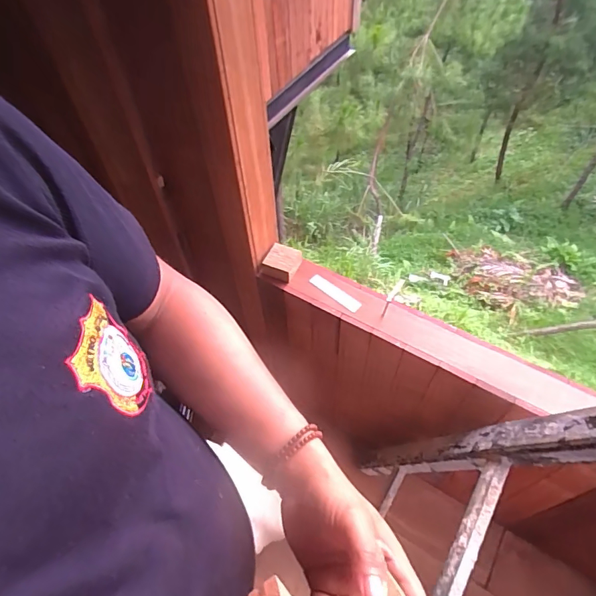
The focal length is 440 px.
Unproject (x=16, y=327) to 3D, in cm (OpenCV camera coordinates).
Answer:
(-12.8, 1.4, 20.1)

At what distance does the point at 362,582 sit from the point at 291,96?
2.798m

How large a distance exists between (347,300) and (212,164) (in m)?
0.356

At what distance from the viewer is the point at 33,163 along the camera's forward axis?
0.248 m

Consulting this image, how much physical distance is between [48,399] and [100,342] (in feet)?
0.134

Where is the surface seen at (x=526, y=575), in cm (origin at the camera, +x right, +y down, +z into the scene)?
(58.8, 71.4, 113.8)

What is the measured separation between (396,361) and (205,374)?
0.522m

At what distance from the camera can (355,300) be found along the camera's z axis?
86.6 cm

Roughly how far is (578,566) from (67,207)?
1380 mm

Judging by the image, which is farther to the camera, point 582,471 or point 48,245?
point 582,471

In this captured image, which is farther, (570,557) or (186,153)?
(570,557)

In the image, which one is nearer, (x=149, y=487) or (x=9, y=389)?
(x=9, y=389)

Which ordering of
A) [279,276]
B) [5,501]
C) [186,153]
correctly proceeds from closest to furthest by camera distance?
[5,501]
[186,153]
[279,276]

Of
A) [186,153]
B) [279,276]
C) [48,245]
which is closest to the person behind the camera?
[48,245]

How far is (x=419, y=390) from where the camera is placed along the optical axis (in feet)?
2.858

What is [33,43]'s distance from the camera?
637 millimetres

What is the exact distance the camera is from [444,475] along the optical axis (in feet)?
3.973

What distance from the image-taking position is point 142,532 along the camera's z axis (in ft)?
0.867

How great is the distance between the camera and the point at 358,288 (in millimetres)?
887

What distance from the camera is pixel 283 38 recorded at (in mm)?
2274

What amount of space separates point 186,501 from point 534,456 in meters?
0.535

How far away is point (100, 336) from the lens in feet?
0.783

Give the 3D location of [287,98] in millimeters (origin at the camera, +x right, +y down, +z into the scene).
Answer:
(-63, -1207, 2671)
